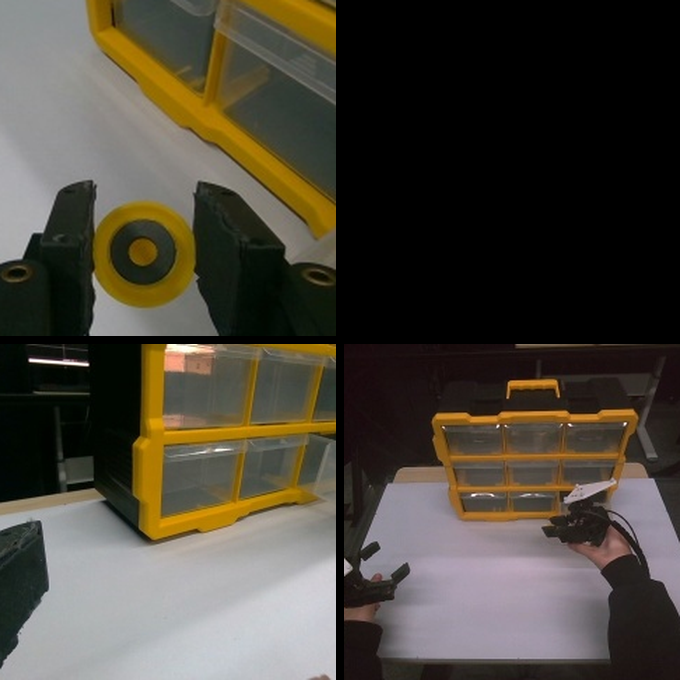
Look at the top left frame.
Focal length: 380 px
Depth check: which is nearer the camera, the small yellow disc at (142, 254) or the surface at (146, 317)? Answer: the small yellow disc at (142, 254)
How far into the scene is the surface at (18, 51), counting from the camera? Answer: 34.6 cm
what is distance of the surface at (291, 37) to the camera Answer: 18.9 cm
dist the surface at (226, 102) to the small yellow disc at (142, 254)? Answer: 18.9 cm
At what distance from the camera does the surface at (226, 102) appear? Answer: 26.1 cm
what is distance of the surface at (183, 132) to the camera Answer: 29.2 cm
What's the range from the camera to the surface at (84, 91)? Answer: 31.5 cm
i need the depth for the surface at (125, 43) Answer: 31.6 cm
